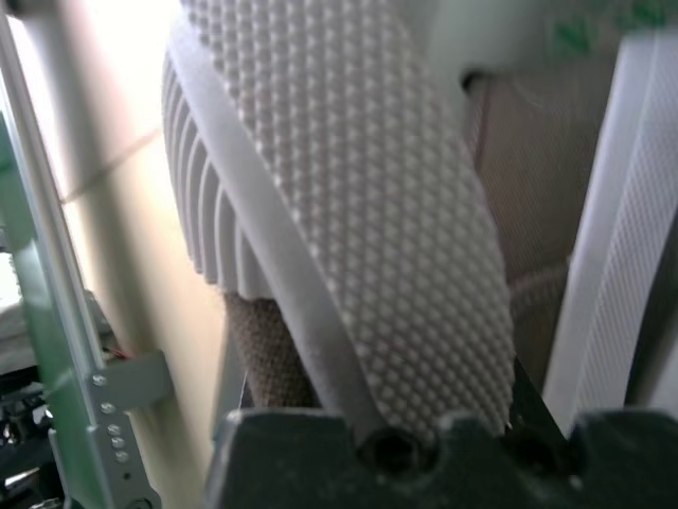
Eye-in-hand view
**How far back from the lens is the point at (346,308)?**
69 millimeters

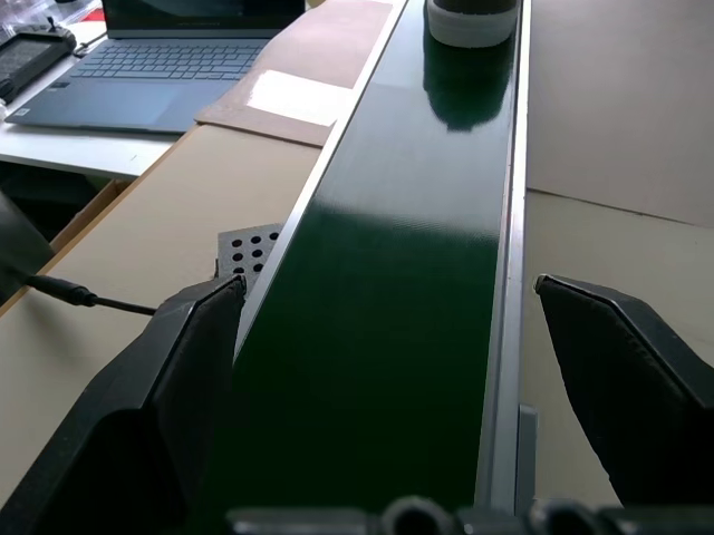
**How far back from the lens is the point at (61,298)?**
225 millimeters

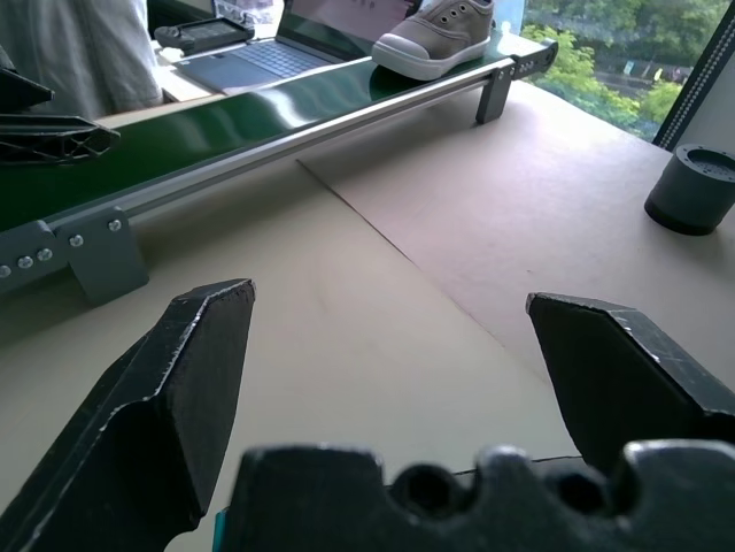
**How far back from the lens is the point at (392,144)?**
514 millimeters

